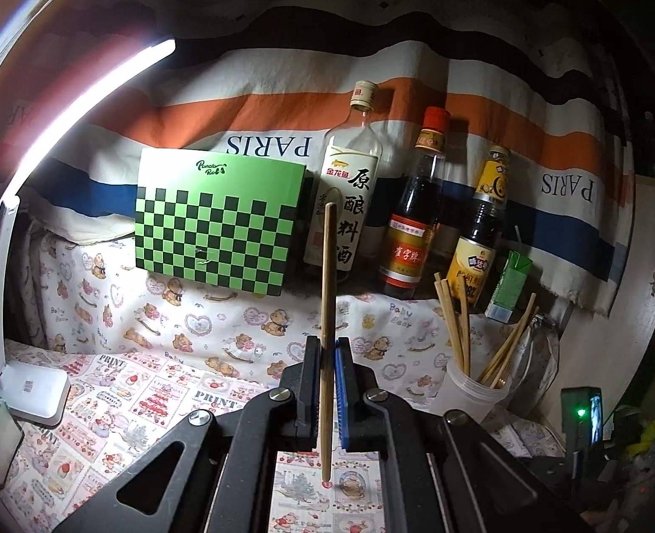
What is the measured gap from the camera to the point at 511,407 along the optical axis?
394 mm

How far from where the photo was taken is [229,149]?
0.333m

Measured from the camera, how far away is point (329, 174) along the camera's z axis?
275mm

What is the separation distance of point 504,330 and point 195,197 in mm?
451

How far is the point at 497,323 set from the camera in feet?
1.077

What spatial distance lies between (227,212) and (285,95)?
0.625 ft

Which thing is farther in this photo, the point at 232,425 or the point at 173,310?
the point at 173,310

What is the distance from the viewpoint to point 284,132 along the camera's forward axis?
1.124 feet

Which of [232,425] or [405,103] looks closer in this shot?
[232,425]

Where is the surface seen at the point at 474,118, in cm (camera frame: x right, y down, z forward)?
(20.9, -21.2, 27.9)

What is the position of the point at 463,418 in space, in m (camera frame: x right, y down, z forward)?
(0.042, 0.047, 0.062)

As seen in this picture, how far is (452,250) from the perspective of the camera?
35.1 centimetres

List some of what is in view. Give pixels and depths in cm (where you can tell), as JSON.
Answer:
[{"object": "green checkered box", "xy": [215, 222], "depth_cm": 22.8}, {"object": "wooden chopstick", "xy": [327, 290]}, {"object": "small green carton", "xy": [508, 286], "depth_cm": 31.6}, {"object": "white plastic cup", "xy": [471, 391], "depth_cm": 24.4}]

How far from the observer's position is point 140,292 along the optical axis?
261 mm

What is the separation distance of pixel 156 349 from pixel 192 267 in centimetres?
15.9

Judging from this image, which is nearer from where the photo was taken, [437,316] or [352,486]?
[352,486]

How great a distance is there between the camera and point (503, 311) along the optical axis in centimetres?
32.6

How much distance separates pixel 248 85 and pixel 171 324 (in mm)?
313
